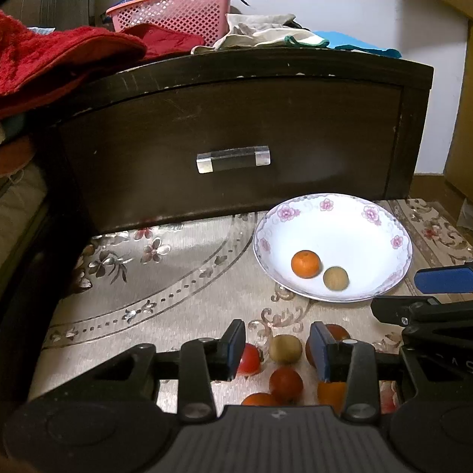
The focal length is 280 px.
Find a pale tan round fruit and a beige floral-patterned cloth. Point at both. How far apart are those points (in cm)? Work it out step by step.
Pale tan round fruit: pixel (285, 348), depth: about 22.9 cm
Beige floral-patterned cloth: pixel (165, 286), depth: about 30.4 cm
Gap across the image: about 14.2 cm
Depth gap = 30.4 - 22.9 = 7.5 cm
Straight-line distance = sqrt(gap across the image^2 + depth gap^2) = sqrt(14.2^2 + 7.5^2) = 16.1 cm
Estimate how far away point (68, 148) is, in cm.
26.7
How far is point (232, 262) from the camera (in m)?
0.330
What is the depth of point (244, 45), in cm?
28.6
